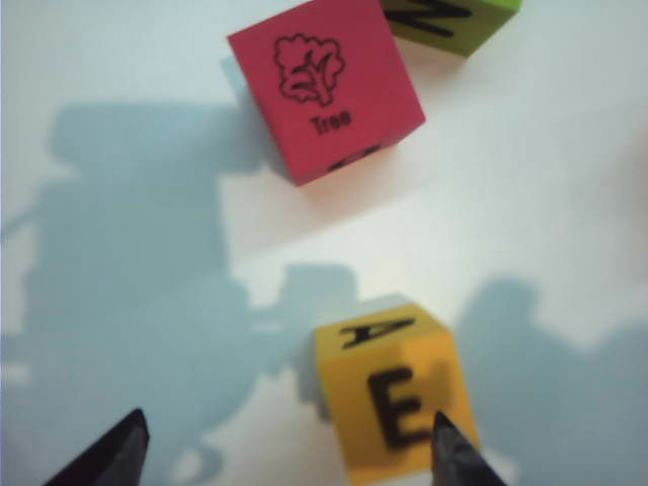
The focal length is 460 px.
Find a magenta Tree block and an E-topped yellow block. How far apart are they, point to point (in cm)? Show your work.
Magenta Tree block: at (324, 87), depth ≈ 15.2 cm
E-topped yellow block: at (396, 400), depth ≈ 16.6 cm
Offset across the image ≈ 11.1 cm
Depth offset = 16.6 - 15.2 = 1.4 cm
Straight-line distance = sqrt(offset across the image^2 + depth offset^2) = sqrt(11.1^2 + 1.4^2) = 11.2 cm
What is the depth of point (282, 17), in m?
0.149
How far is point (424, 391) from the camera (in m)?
0.166
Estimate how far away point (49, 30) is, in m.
0.192
